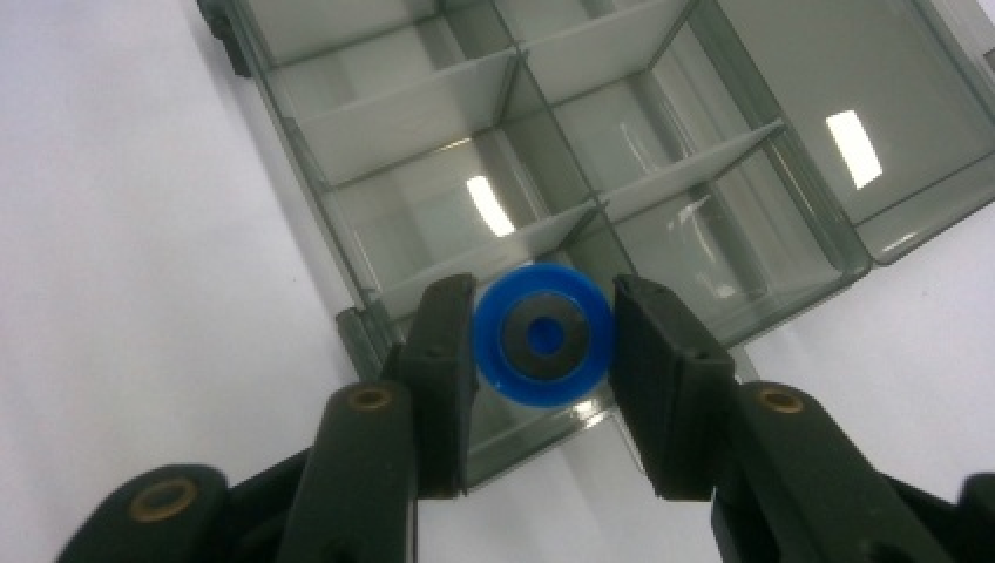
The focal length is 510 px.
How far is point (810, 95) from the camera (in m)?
0.20
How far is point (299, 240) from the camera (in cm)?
16.1
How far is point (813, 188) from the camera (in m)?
0.15
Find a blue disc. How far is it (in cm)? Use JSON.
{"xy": [533, 280], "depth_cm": 8.8}
